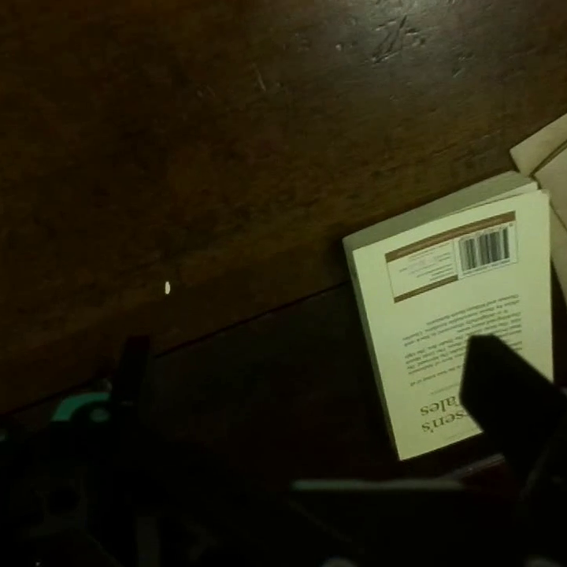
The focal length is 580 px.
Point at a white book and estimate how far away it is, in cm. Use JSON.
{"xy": [453, 315], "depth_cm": 40.1}
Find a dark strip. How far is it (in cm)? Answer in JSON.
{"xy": [272, 375], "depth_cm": 43.2}
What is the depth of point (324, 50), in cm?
35.0
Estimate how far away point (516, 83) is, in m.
0.373
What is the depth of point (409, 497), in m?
0.096
